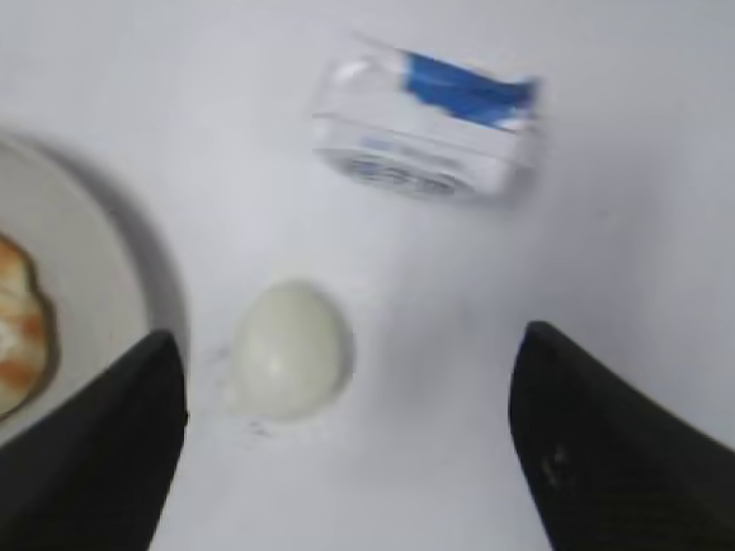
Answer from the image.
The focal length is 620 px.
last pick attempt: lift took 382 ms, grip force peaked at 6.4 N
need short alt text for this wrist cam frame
Gripper over a white table with assorted items
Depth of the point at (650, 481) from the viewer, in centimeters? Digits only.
7.3
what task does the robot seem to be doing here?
probably picking up tabletop items
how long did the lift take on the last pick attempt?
The lift took 382 ms.
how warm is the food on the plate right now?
can't tell from a photo
